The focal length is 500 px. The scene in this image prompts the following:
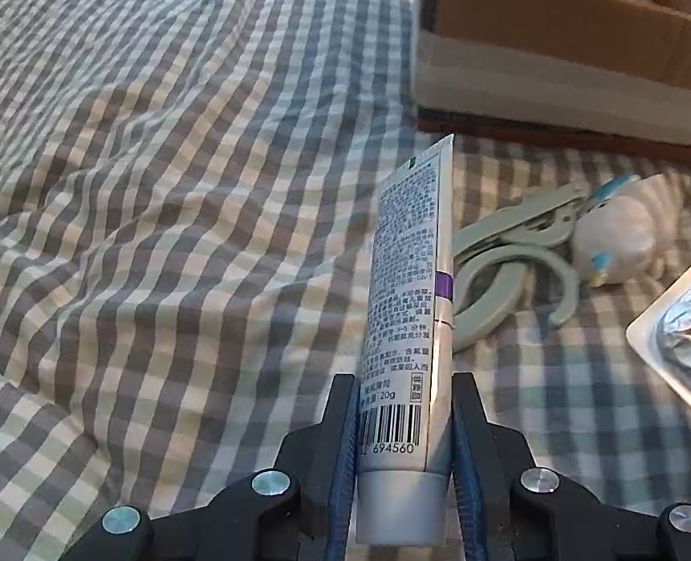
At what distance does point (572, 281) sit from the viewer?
0.189m

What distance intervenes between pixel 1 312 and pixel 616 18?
0.325m

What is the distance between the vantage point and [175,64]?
304 mm

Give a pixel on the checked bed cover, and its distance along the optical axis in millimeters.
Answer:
[99, 164], 258 millimeters

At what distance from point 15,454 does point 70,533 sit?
0.115 feet

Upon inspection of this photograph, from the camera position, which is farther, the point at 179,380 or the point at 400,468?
the point at 179,380

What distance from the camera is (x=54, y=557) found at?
4.73 inches

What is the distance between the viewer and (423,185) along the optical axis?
0.134 m

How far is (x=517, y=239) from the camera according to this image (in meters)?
0.210

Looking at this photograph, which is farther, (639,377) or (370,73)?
(370,73)

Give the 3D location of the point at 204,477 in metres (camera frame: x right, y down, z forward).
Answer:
(-0.051, 0.070, 0.162)

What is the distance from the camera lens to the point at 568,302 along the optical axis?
7.23 inches

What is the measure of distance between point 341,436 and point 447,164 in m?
0.080

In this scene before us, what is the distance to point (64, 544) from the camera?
0.126 metres

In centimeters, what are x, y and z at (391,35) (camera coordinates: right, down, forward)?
(3.1, -18.5, 34.2)

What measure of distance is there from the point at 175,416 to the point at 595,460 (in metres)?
0.150

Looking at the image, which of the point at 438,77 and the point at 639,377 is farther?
the point at 438,77

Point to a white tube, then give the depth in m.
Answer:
[408,309], 0.114 m

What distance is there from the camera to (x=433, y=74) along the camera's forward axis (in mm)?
243
